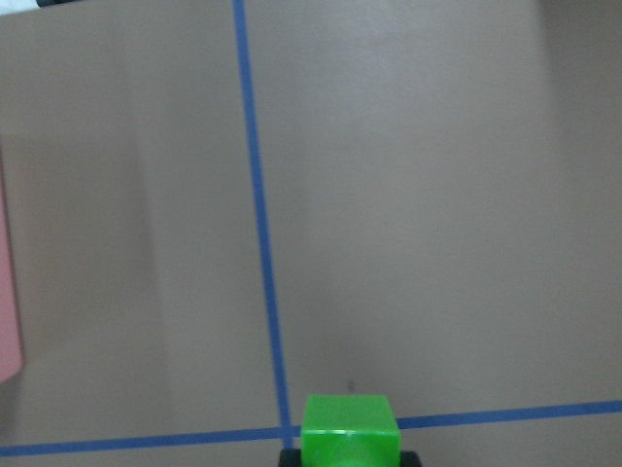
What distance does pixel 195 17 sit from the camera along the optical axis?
403mm

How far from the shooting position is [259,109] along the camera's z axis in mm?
398

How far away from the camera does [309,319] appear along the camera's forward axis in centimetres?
39.4

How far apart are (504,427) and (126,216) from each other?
0.378m

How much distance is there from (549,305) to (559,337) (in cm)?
2.8

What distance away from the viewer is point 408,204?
1.269ft

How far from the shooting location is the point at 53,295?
0.413 meters

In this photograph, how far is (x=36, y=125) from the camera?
0.415 m

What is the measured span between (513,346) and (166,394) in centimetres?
30.6

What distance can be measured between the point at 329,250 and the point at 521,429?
0.221m

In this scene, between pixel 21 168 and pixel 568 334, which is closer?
pixel 568 334

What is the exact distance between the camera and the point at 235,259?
0.399 metres

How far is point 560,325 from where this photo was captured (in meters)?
0.377

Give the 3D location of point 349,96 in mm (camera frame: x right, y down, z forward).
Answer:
(32, -118, 391)

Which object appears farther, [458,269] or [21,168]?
[21,168]

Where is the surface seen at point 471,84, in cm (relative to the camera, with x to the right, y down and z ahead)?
(13.6, -12.6, 38.3)

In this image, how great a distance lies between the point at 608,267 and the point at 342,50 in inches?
11.42

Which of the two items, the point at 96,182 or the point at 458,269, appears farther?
the point at 96,182

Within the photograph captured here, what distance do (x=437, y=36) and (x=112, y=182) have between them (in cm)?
31.5

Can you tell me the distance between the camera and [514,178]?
0.380 metres

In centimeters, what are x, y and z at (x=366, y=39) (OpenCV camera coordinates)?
(4.7, -16.7, 39.0)
